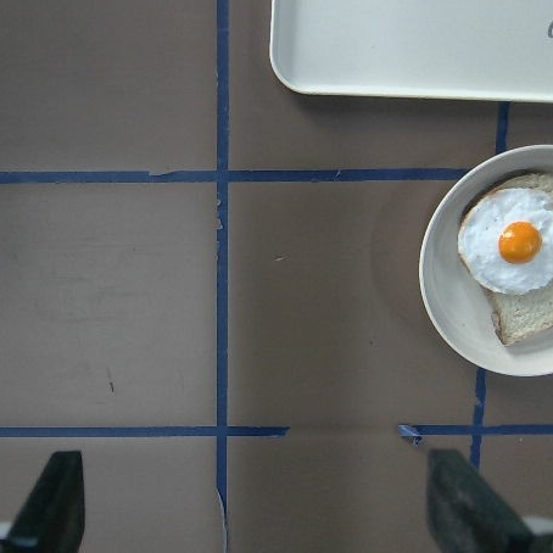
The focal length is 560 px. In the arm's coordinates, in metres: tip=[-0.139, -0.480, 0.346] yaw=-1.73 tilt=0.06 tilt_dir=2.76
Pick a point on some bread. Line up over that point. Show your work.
Bread: at (521, 316)
Where the gripper would land: (225, 263)
Gap right in the picture ≈ 0.258 m
Gap up in the picture ≈ -0.046 m
Picture right, in the arm's axes = (cos(yaw), sin(yaw)) = (cos(-1.73), sin(-1.73)) = (-0.159, -0.987)
Picture up, in the arm's axes = (-sin(yaw), cos(yaw)) = (0.987, -0.159)
Move = gap right × picture right + gap up × picture up = 0.258 × (-0.159, -0.987) + (-0.046) × (0.987, -0.159) = (-0.086, -0.247) m
Target = tip + move = (-0.139, -0.480) + (-0.086, -0.247) = (-0.225, -0.727) m
Length of the move = √((-0.086)² + (-0.247)²) = 0.262 m
Lined up to begin with (within 0.02 m)? 0.262 ≥ 0.02, so no
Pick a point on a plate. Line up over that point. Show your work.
Plate: at (459, 309)
Where the gripper would land: (225, 263)
Gap right in the picture ≈ 0.208 m
Gap up in the picture ≈ -0.043 m
Picture right, in the arm's axes = (cos(yaw), sin(yaw)) = (cos(-1.73), sin(-1.73)) = (-0.159, -0.987)
Picture up, in the arm's axes = (-sin(yaw), cos(yaw)) = (0.987, -0.159)
Move = gap right × picture right + gap up × picture up = 0.208 × (-0.159, -0.987) + (-0.043) × (0.987, -0.159) = (-0.076, -0.198) m
Target = tip + move = (-0.139, -0.480) + (-0.076, -0.198) = (-0.215, -0.678) m
Length of the move = √((-0.076)² + (-0.198)²) = 0.212 m
Lined up to begin with (within 0.02 m)? 0.212 ≥ 0.02, so no
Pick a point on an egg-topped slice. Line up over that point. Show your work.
Egg-topped slice: at (513, 233)
Where the gripper would land: (225, 263)
Gap right in the picture ≈ 0.238 m
Gap up in the picture ≈ 0.029 m
Picture right, in the arm's axes = (cos(yaw), sin(yaw)) = (cos(-1.73), sin(-1.73)) = (-0.159, -0.987)
Picture up, in the arm's axes = (-sin(yaw), cos(yaw)) = (0.987, -0.159)
Move = gap right × picture right + gap up × picture up = 0.238 × (-0.159, -0.987) + 0.029 × (0.987, -0.159) = (-0.009, -0.240) m
Target = tip + move = (-0.139, -0.480) + (-0.009, -0.240) = (-0.148, -0.720) m
Length of the move = √((-0.009)² + (-0.240)²) = 0.240 m
Lined up to begin with (within 0.02 m)? 0.240 ≥ 0.02, so no
